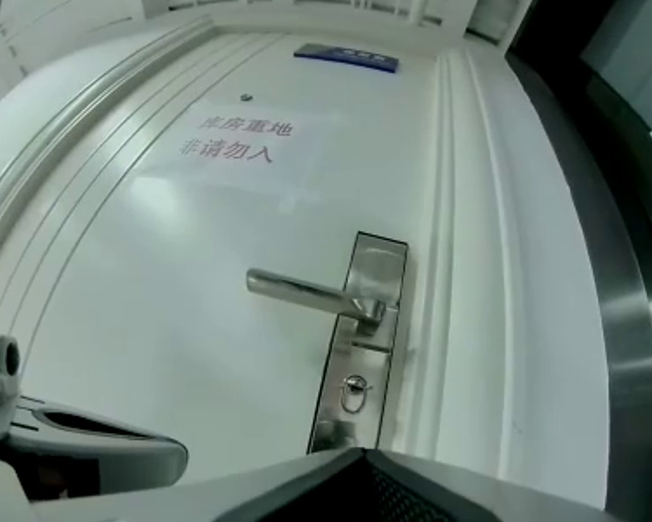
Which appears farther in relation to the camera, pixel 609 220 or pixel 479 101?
pixel 479 101

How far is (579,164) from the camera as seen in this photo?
379 millimetres

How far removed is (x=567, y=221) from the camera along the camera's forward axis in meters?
0.341

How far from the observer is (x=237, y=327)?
0.930 feet

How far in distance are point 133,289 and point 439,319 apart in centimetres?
37.2

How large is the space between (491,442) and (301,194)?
0.382 metres

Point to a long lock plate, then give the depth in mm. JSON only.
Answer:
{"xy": [367, 338], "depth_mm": 258}

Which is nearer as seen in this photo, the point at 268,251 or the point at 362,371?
the point at 362,371

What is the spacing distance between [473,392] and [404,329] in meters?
0.098

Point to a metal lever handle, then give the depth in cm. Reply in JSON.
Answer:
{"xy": [301, 287], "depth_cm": 23.1}

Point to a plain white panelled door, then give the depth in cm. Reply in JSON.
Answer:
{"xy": [171, 281], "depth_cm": 31.6}

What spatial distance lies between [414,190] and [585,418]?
394mm

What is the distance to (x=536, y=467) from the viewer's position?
150 mm

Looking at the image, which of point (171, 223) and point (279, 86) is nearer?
point (171, 223)

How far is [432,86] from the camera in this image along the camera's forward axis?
0.623 m

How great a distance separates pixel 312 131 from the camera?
1.544ft

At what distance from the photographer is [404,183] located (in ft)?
1.320

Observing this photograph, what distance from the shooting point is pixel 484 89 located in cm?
54.5

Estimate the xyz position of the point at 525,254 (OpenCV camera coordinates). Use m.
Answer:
(0.261, -0.020, 0.289)

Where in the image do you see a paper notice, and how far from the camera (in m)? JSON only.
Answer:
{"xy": [225, 138], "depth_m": 0.462}

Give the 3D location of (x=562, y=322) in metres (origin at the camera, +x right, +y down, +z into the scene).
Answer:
(0.293, 0.064, 0.239)

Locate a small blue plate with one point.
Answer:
[345,56]
